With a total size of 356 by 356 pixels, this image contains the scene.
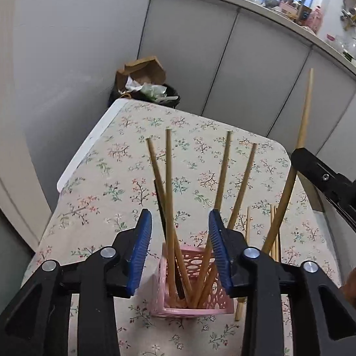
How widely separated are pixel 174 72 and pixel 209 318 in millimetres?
972

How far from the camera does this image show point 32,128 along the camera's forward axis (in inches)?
13.23

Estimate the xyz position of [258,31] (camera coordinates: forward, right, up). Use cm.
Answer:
(67.2, 36.9, 65.9)

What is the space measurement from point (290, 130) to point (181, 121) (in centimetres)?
78.5

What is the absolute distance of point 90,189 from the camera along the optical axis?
32.9 cm

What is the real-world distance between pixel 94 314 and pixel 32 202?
0.254m

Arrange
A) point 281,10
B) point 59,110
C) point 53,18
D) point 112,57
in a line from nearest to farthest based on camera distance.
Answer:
point 53,18 → point 59,110 → point 112,57 → point 281,10

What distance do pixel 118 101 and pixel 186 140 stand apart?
252mm

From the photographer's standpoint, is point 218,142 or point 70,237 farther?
point 218,142

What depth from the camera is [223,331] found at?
22.4cm

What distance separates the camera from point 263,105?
93.7 cm

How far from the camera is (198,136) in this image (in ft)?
1.744

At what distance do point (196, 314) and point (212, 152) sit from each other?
40.0 centimetres

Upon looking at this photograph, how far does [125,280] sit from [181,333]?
231 mm

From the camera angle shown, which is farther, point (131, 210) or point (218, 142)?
point (218, 142)

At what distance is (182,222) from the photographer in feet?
1.136

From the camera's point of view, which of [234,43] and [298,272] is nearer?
[298,272]

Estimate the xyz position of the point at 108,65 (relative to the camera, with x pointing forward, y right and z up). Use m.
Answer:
(0.595, -0.250, 0.392)

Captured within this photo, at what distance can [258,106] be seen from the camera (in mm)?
946

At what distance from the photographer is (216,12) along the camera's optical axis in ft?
2.113

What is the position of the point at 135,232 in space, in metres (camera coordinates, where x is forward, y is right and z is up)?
(0.096, -0.021, -0.027)

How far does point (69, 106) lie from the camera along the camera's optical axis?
45.9cm

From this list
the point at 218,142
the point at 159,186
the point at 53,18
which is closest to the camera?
the point at 159,186
